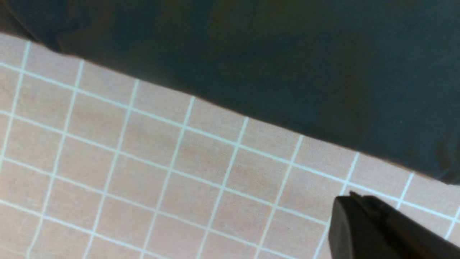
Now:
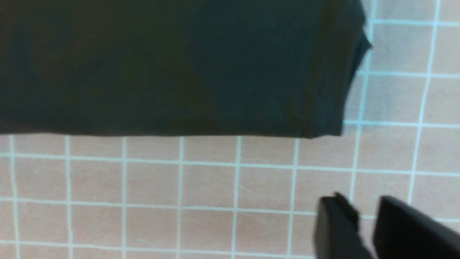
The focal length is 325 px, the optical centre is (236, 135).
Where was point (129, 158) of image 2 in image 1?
[243, 144]
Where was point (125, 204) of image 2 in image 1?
[223, 187]
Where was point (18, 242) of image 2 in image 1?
[105, 194]
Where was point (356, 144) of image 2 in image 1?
out of view
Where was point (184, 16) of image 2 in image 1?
[347, 26]
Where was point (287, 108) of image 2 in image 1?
[415, 143]
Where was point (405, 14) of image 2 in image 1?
out of view
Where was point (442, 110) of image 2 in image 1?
out of view
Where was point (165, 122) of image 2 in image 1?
[291, 121]
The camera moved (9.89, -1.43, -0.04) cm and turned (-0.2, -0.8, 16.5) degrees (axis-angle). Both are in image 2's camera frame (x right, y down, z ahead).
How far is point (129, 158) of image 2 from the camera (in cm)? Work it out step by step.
Same point in image 1: (243, 144)
Lens distortion: small
Without the rotation = (243, 144) rotated by (0.2, 0.8, -16.5) degrees = (250, 140)
Shift in x = 250 - 129 = 121 px
Pixels from centre = 250 - 236 = 14 px
Depth = (focal length · move right - pixels from centre · move ahead) / shift = (325 · 9.89 - 14 · (-0.04)) / 121 = (3214.25 - (-0.56)) / 121 = 3214.81 / 121 = 26.6 cm
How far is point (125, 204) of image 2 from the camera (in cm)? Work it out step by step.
Same point in image 1: (223, 187)
Lens distortion: small
Without the rotation = (223, 187) rotated by (0.2, 0.8, -16.5) degrees = (243, 187)
Shift in x = 243 - 125 = 118 px
Pixels from centre = 243 - 236 = 7 px
Depth = (focal length · move right - pixels from centre · move ahead) / shift = (325 · 9.89 - 7 · (-0.04)) / 118 = (3214.25 - (-0.28)) / 118 = 3214.53 / 118 = 27.2 cm
